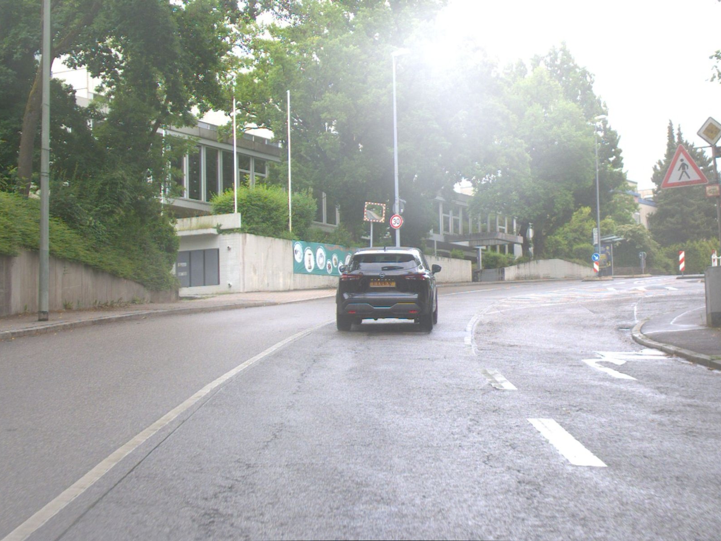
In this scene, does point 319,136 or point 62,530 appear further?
point 319,136

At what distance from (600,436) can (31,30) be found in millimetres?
31679

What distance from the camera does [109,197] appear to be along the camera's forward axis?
4154 cm

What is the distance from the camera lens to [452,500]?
9.54 meters

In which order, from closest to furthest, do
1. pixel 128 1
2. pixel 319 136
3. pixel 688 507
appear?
pixel 688 507 < pixel 128 1 < pixel 319 136

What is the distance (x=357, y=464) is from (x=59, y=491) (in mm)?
2333

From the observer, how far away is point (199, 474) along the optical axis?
416 inches

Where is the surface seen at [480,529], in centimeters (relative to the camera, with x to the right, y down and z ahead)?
(67, 143, 856)

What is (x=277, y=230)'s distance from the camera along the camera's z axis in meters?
65.2

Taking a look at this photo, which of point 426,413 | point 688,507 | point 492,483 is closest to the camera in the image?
point 688,507

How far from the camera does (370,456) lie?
37.3 feet

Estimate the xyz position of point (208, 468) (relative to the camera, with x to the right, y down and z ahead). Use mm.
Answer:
(-1069, 1382, 10870)

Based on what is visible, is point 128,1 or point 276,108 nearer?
point 128,1

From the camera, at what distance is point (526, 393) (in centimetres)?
1644

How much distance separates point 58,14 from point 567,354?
1812 centimetres

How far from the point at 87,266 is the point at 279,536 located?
3001cm

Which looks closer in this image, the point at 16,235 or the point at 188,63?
the point at 16,235

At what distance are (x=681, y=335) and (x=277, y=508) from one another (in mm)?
18490

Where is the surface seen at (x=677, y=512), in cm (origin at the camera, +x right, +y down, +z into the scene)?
(188, 143, 916)

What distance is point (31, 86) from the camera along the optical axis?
140 feet

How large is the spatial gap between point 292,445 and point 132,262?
99.1 feet

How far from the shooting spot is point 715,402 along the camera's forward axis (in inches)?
631

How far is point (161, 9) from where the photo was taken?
39.8m
